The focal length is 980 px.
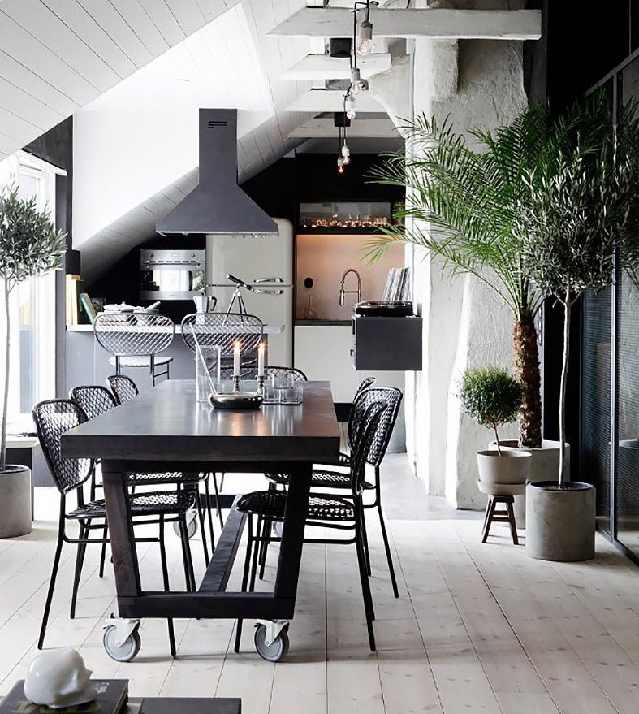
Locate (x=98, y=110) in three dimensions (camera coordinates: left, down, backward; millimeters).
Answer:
(1953, -2175, -8618)

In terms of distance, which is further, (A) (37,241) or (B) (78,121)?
(B) (78,121)

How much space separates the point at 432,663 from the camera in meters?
3.43

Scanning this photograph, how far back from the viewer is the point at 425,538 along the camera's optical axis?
212 inches

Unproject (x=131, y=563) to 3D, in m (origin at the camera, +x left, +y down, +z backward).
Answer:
(0.67, 0.74, -3.48)

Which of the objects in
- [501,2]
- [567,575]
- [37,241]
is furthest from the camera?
[501,2]

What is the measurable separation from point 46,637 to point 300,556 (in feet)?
3.49

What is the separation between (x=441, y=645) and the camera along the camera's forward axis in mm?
3622

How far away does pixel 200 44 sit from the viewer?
22.7ft

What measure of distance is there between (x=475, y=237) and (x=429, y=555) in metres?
1.85

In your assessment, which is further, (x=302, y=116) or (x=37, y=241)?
(x=302, y=116)

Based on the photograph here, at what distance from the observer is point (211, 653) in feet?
11.5

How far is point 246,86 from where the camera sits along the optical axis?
8104 mm

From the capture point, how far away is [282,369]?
5.80 meters

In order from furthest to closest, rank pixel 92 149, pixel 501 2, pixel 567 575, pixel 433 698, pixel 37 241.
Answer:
1. pixel 92 149
2. pixel 501 2
3. pixel 37 241
4. pixel 567 575
5. pixel 433 698

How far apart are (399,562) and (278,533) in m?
0.85

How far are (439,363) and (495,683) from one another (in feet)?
11.8

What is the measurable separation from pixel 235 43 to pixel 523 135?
2525 mm

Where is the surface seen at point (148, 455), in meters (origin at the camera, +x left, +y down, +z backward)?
(0.57, 0.33, -3.24)

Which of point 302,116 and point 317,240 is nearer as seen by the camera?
point 302,116

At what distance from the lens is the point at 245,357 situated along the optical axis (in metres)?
8.23

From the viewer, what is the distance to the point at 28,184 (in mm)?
7990

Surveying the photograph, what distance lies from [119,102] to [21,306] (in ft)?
6.50
